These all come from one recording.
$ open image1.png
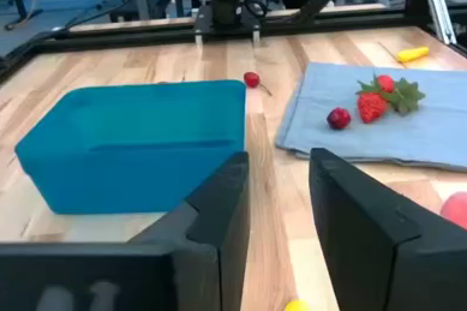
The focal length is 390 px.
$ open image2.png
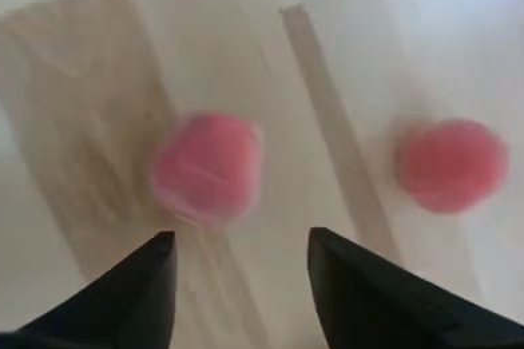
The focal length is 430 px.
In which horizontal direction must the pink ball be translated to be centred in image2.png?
Left.
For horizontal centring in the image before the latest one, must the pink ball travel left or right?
Left.
